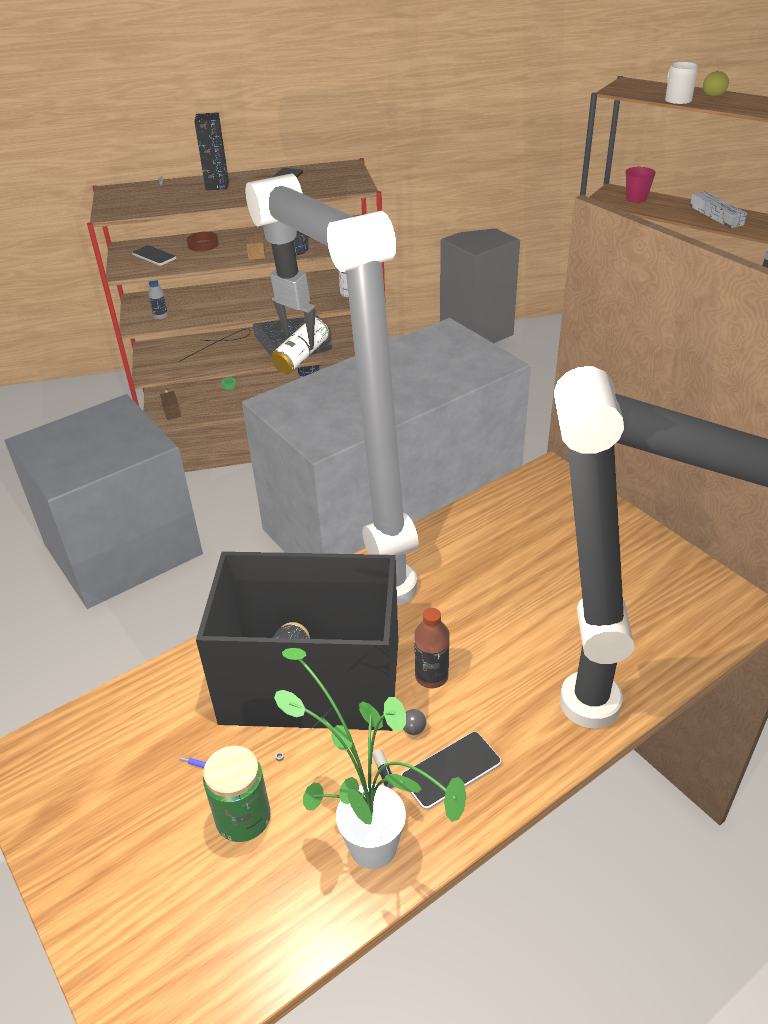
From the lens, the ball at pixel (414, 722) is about 1.46 m away.
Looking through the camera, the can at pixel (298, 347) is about 1.75 m away.
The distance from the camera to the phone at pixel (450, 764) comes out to 1.44 m.
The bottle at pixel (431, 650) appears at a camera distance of 1.50 m.
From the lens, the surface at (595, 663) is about 1.41 m away.
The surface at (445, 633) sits 1.50 m from the camera.
